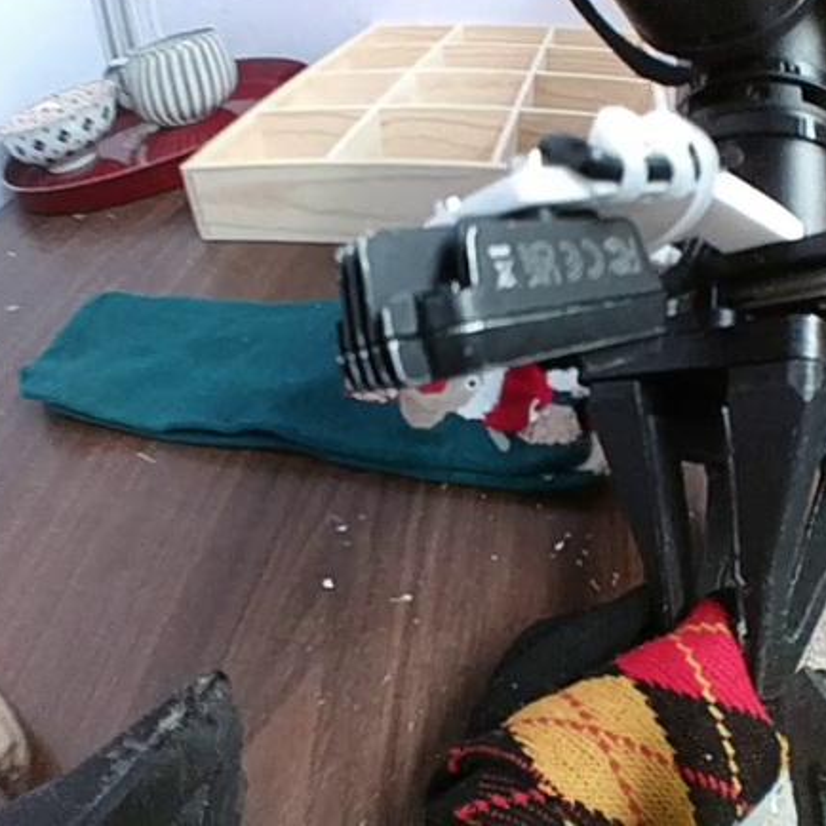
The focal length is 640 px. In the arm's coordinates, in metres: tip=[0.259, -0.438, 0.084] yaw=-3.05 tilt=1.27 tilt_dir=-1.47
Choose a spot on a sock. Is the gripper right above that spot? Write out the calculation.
Sock: pixel (176, 370)
Going straight down, the gripper lands at: (517, 750)
Gap right in the image ≈ -0.147 m
Gap up in the image ≈ 0.156 m
Image right, in the arm's axes = (cos(yaw), sin(yaw)) = (cos(-3.05), sin(-3.05)) = (-0.996, -0.091)
Image up, in the arm's axes = (-sin(yaw), cos(yaw)) = (0.091, -0.996)
Move = gap right × image right + gap up × image up = -0.147 × (-0.996, -0.091) + 0.156 × (0.091, -0.996) = (0.161, -0.142) m
Target = tip + move = (0.259, -0.438) + (0.161, -0.142) = (0.420, -0.580) m
Length of the move = √(0.161² + (-0.142)²) = 0.215 m
Lined up (within 0.02 m)? 0.215 ≥ 0.02, so no
